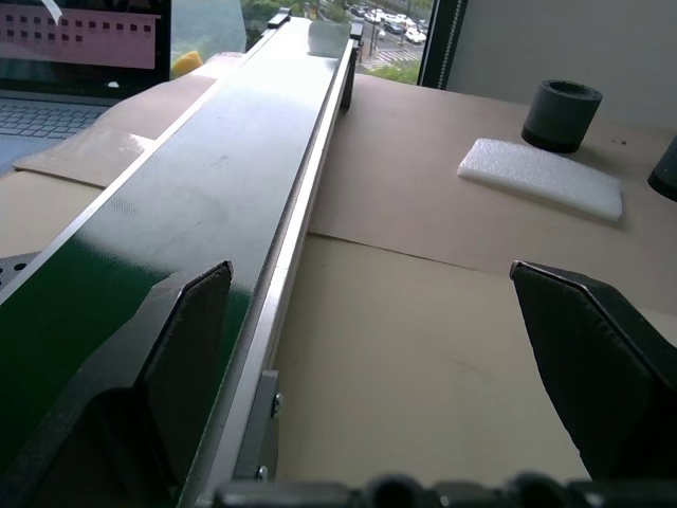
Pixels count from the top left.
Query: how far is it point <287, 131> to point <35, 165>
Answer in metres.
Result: 0.177
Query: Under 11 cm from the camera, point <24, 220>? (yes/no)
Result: No
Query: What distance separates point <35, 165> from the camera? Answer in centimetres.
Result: 28.3
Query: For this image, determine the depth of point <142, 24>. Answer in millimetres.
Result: 597
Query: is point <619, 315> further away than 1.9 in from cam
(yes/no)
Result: Yes
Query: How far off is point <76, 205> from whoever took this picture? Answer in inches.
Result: 10.0
